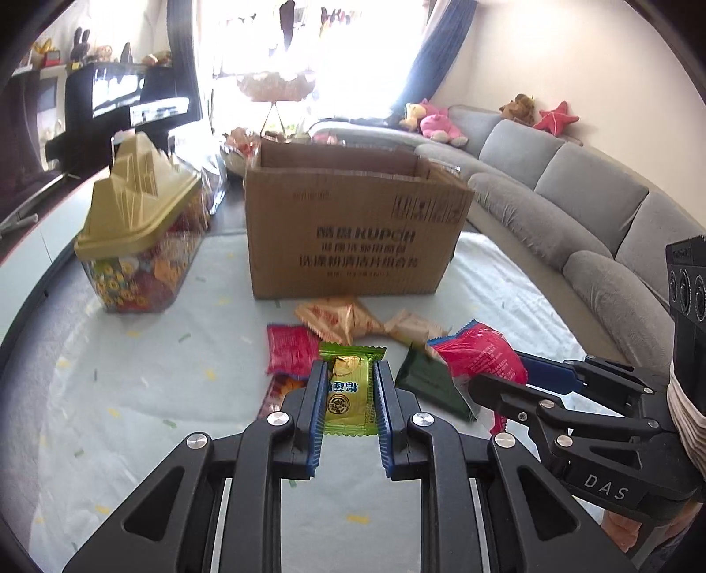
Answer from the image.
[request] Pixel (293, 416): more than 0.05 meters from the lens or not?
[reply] Yes.
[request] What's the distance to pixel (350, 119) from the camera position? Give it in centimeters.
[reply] Around 174.1 centimeters.
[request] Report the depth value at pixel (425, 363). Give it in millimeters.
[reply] The camera is 249 millimeters from pixel (425, 363).
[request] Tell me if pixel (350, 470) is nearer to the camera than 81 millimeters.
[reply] No.
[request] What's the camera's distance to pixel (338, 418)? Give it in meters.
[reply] Roughly 0.107 meters from the viewpoint.
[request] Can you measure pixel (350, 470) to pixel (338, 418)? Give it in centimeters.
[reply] I get 10.3 centimeters.
